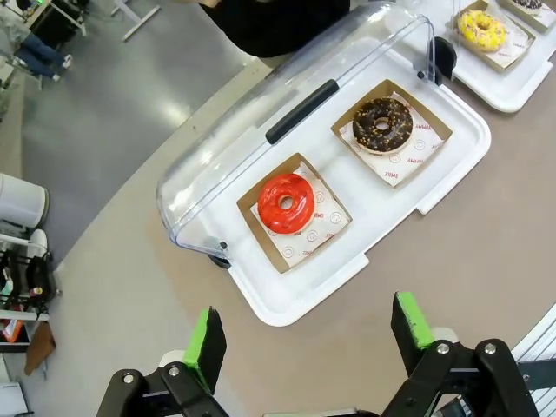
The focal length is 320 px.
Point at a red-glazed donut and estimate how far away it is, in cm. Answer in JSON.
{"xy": [288, 221], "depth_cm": 46.1}
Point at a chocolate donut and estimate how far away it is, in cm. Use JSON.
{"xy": [387, 110], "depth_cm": 44.6}
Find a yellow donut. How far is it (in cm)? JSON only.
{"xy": [481, 29], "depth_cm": 41.1}
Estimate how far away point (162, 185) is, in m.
0.384
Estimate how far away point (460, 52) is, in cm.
44.3
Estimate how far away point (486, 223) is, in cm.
38.7
